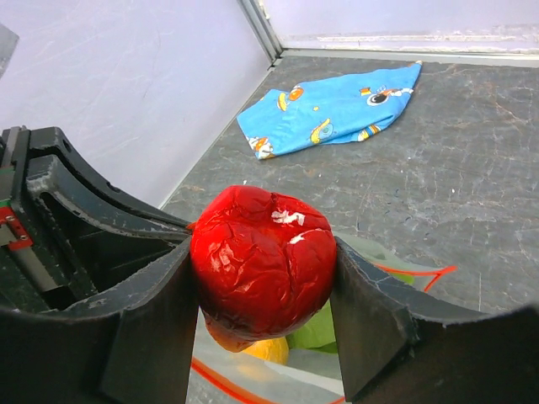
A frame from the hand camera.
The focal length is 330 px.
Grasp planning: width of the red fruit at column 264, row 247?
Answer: ~5.2 cm
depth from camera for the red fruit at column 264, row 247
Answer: ~10.9 cm
